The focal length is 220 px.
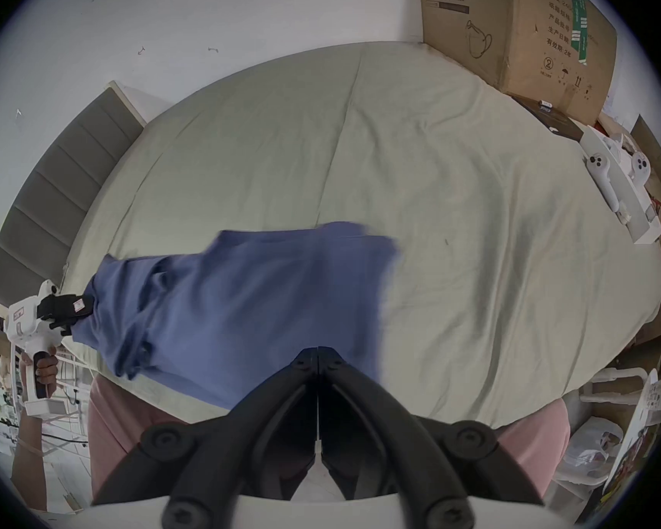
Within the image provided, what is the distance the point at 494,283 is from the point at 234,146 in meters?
0.429

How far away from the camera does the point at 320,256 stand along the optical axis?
0.663 feet

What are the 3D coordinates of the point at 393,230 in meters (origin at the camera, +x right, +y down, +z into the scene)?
(0.063, -0.033, 0.210)

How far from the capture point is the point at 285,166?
0.274 meters

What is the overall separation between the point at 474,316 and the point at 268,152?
339 millimetres

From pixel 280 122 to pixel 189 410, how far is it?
451 mm

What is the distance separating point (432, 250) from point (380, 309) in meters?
0.076

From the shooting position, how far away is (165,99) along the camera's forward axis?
0.688 meters

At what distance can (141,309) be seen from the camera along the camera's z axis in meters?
0.219

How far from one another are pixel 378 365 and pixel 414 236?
0.123m

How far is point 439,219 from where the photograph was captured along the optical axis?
20.6cm

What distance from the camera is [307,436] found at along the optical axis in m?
0.071

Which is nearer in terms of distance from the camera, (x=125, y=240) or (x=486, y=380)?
(x=486, y=380)

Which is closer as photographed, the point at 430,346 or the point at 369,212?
the point at 430,346

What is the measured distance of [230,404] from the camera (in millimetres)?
161

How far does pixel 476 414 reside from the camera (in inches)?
5.10

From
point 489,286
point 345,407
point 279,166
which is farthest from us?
point 279,166

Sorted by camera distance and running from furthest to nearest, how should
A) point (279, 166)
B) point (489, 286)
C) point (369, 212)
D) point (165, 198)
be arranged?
point (165, 198)
point (279, 166)
point (369, 212)
point (489, 286)

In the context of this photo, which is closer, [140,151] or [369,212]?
[369,212]

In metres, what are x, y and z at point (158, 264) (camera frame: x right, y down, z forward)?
(-0.239, 0.001, 0.240)

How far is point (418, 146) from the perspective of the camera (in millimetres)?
254

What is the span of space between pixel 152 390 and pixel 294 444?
25.3 cm

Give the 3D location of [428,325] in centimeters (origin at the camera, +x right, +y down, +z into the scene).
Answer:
(8.3, 5.2, 17.0)
